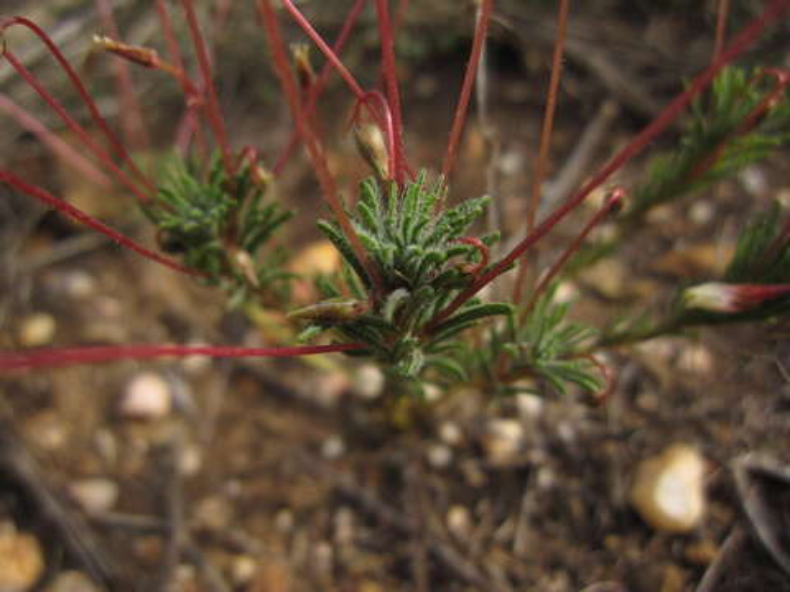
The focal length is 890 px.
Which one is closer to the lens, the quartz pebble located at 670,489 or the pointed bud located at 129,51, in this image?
the pointed bud
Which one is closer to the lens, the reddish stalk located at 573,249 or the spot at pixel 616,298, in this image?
the reddish stalk located at 573,249
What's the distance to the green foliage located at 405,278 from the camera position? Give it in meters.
0.090 metres
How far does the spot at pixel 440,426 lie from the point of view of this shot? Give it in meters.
0.141 metres
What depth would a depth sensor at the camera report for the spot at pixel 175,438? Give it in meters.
0.146 metres
